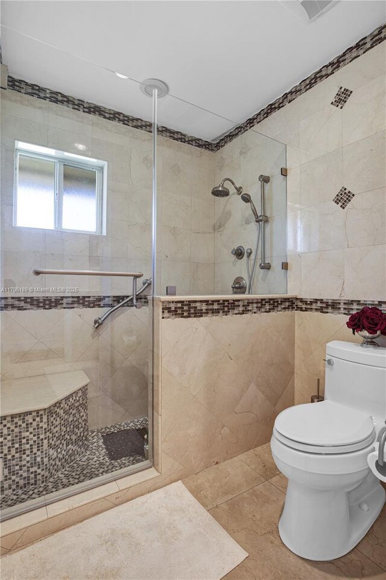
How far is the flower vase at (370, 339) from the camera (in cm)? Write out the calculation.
Opposite edges: (357, 334), (380, 334)
Actual span ≈ 12.1 cm
Span in the image = 380 - 357 = 23 px
Focal length ≈ 290 px
Depth = focal length × actual span / span in the image = 290 × 12.1 / 23 = 152.6 cm
